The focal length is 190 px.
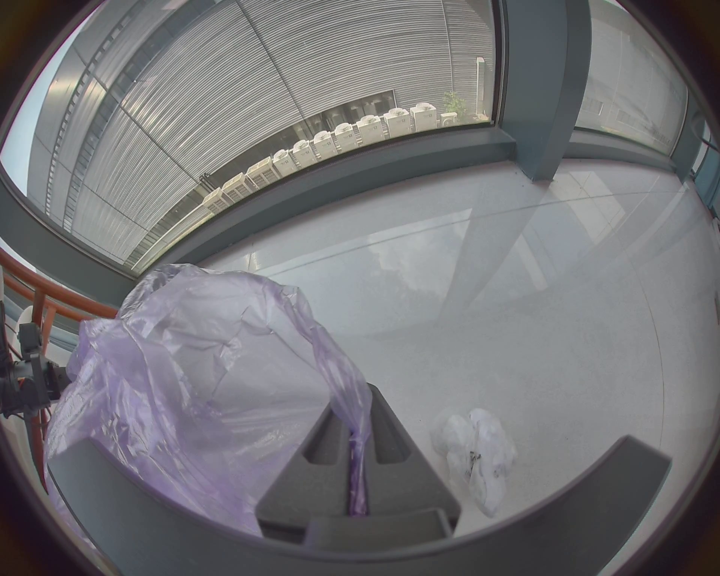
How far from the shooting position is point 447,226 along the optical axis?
30.5 cm

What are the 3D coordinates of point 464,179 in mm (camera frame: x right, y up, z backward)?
(212, 218, -331)

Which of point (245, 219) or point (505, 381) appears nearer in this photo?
point (505, 381)

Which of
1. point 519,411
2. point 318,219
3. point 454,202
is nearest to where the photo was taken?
point 519,411

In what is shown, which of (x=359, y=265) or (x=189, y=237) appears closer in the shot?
(x=359, y=265)

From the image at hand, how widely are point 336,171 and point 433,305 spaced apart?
0.32m

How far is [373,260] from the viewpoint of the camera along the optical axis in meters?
0.32

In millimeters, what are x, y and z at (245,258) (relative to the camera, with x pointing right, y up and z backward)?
(-269, 73, -424)

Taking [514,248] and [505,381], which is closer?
[505,381]

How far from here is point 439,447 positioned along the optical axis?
19.2cm

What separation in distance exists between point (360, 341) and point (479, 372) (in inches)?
6.62

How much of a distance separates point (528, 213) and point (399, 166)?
256 millimetres

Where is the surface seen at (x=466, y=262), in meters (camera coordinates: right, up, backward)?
(0.165, 0.040, -0.273)

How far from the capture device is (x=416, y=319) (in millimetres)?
265

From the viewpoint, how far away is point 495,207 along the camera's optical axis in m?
0.29

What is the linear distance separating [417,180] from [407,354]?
13.11 inches

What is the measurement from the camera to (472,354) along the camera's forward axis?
0.741ft

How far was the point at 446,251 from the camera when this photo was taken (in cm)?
28.9

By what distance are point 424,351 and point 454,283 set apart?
107 millimetres

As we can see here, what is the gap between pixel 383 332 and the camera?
272mm

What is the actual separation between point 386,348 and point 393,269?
0.12 metres

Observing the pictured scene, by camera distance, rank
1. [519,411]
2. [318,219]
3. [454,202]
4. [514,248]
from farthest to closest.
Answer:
[318,219]
[454,202]
[514,248]
[519,411]

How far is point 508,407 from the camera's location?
0.18 m
